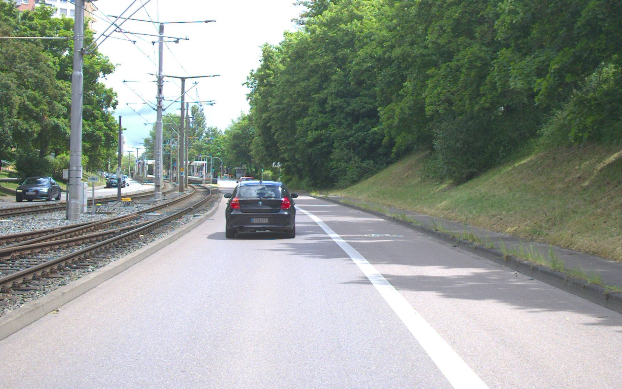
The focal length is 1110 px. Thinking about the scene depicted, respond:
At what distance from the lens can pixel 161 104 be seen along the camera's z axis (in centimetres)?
6741

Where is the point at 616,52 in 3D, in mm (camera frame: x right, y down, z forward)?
(7862, -3510, 28353)

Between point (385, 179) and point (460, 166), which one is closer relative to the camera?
point (460, 166)

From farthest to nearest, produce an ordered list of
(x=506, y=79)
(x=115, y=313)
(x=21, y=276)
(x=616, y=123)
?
(x=506, y=79)
(x=616, y=123)
(x=21, y=276)
(x=115, y=313)

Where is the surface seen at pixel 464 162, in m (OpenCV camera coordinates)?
(6.44, -1.13, 45.97)

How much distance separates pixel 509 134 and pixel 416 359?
4116cm

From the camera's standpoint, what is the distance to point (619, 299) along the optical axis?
41.8 feet

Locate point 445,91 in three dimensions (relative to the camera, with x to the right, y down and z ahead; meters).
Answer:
(5.67, -4.05, 45.89)

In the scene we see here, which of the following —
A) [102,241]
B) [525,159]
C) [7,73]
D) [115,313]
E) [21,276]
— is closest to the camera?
[115,313]

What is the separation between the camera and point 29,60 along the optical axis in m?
67.6

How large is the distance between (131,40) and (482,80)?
16695mm

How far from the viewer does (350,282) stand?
16.1m

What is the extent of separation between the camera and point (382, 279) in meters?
16.5

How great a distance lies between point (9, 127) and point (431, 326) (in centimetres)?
5168

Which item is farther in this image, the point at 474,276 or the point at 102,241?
the point at 102,241

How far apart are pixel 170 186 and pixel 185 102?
517 centimetres

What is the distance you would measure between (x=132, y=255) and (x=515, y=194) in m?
17.5

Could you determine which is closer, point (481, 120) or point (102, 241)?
point (102, 241)

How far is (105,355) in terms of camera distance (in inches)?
370

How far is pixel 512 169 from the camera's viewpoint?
4200cm

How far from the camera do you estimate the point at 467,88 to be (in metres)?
45.9

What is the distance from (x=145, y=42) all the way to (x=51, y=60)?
4063 centimetres

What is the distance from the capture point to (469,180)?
4653cm
